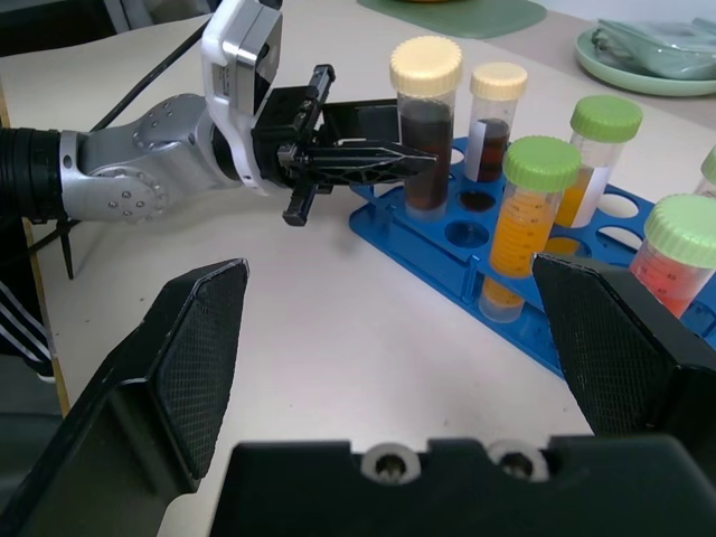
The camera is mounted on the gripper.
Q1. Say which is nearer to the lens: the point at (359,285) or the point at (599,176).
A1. the point at (599,176)

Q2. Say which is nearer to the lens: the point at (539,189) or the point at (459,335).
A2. the point at (539,189)

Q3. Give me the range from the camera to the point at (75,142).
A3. 10.7 inches

